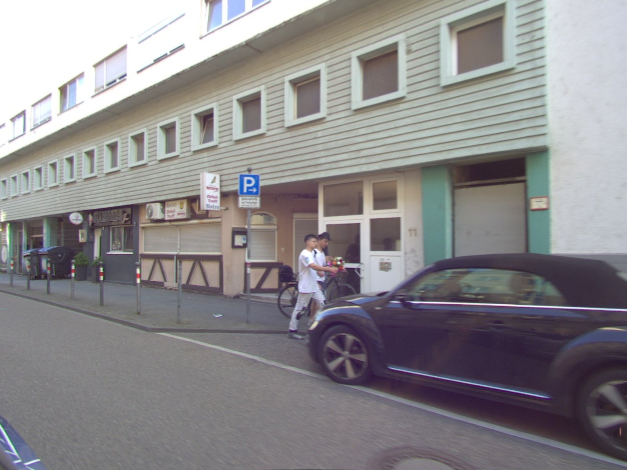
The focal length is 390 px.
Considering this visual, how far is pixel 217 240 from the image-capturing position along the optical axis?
1151cm

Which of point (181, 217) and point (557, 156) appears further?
point (181, 217)

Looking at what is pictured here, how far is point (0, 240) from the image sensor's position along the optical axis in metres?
25.3

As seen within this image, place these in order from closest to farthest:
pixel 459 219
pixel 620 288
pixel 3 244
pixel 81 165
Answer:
1. pixel 620 288
2. pixel 459 219
3. pixel 81 165
4. pixel 3 244

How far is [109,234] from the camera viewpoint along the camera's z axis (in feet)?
51.2

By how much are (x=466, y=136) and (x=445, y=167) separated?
650mm

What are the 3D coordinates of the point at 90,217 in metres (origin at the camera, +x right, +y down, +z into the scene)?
(-9.29, -0.69, 16.22)

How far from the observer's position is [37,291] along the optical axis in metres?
13.1

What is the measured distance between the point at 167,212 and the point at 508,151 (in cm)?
1008

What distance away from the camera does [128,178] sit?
14.0m

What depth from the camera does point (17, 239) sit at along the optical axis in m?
22.6

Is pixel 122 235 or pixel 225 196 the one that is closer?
pixel 225 196

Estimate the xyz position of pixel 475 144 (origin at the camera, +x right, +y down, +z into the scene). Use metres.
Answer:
(2.72, -1.48, 6.60)

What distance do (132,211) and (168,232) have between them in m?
2.21

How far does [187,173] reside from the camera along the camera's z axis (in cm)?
1184

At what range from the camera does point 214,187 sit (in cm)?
1065

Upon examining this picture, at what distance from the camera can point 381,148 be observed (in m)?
7.74

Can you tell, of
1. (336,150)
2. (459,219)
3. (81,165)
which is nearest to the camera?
(459,219)

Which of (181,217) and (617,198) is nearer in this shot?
(617,198)

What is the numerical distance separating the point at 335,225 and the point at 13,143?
77.2 ft

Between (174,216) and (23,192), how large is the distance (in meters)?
13.9

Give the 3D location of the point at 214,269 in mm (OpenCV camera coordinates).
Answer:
(-2885, 990, 11425)

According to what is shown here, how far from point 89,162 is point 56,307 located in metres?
8.30
